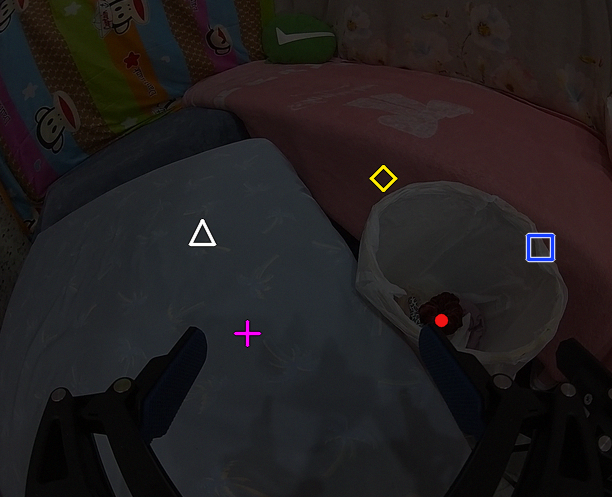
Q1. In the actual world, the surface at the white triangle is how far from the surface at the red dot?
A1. Roughly 14.2 inches.

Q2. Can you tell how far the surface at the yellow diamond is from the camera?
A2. The camera is 16.9 inches from the surface at the yellow diamond.

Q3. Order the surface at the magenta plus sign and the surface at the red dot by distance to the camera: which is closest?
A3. Looks like the surface at the magenta plus sign.

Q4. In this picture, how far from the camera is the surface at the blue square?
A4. 9.2 inches.

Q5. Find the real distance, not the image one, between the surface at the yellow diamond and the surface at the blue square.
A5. Around 10.9 inches.

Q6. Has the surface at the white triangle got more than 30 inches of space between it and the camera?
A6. No.

